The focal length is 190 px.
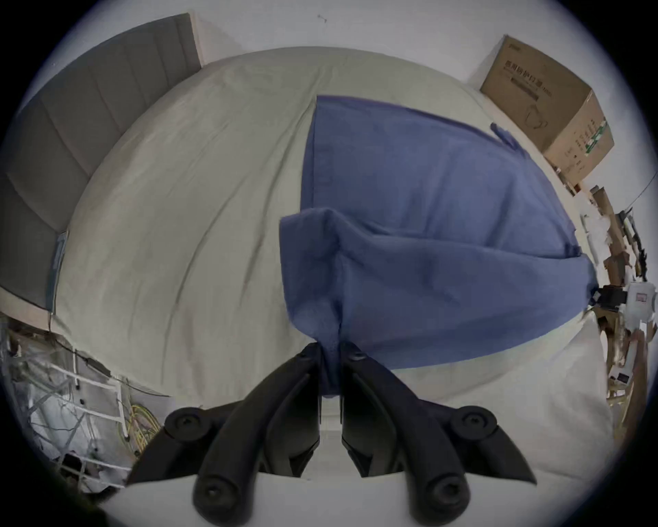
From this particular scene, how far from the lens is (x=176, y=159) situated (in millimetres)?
177

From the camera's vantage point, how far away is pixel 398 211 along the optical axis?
164mm

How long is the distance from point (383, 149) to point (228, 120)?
8.73 inches

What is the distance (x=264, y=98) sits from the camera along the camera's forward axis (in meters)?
0.23

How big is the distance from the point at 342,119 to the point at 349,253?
19.3 cm

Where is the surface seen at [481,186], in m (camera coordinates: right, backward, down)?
(0.192, -0.185, -0.099)

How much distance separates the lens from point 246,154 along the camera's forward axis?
0.18 metres

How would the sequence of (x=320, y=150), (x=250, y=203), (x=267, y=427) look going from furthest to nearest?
(x=320, y=150), (x=250, y=203), (x=267, y=427)

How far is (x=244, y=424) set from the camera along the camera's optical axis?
42 millimetres

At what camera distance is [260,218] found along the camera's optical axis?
0.15 meters

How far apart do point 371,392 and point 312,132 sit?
24.9 cm

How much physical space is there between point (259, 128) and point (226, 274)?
19.0 cm

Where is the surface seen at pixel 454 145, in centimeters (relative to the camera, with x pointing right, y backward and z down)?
(17.7, -20.5, -16.7)

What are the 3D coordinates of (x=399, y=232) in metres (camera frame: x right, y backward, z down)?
(0.059, -0.157, -0.027)

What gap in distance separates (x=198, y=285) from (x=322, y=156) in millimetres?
169

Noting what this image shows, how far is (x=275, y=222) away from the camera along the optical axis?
150 millimetres

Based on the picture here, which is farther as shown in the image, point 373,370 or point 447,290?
point 447,290

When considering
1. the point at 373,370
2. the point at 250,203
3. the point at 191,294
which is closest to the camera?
the point at 373,370

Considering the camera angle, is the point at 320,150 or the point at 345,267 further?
the point at 320,150

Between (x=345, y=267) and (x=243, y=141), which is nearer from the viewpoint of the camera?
(x=345, y=267)

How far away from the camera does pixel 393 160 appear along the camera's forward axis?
0.19 metres

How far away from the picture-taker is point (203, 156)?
17.7cm

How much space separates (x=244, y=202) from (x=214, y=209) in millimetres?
29
